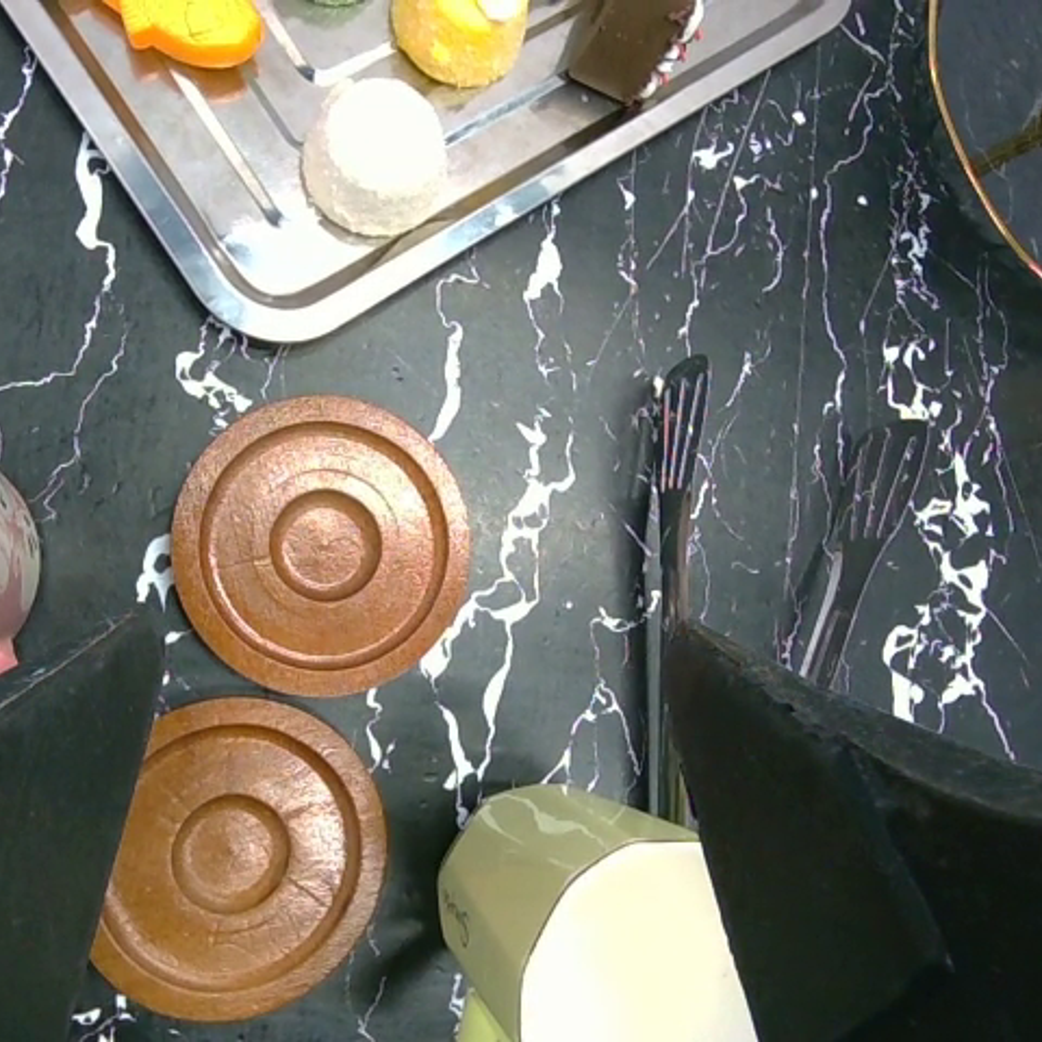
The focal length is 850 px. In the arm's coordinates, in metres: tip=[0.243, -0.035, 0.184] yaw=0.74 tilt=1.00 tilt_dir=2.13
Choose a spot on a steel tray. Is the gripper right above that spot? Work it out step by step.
Steel tray: pixel (200, 146)
Spot straight below the gripper: (291, 624)
Offset right in the picture ~ -0.038 m
Offset up in the picture ~ 0.178 m
Picture right, in the arm's axes = (cos(yaw), sin(yaw)) = (cos(0.74), sin(0.74)) = (0.738, 0.674)
Picture up, in the arm's axes = (-sin(yaw), cos(yaw)) = (-0.674, 0.738)
Move = offset right * picture right + offset up * picture up = -0.038 * (0.738, 0.674) + 0.178 * (-0.674, 0.738) = (-0.148, 0.106) m
Goal = tip + move = (0.243, -0.035) + (-0.148, 0.106) = (0.095, 0.071) m
Distance to move = sqrt((-0.148)**2 + 0.106**2) = 0.182 m
Lined up (within 0.02 m)? 0.182 >= 0.02, so no
